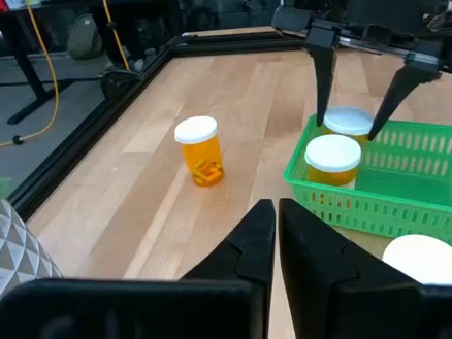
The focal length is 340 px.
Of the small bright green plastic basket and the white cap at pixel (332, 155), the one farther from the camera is the small bright green plastic basket.
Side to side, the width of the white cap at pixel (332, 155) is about 5 cm.
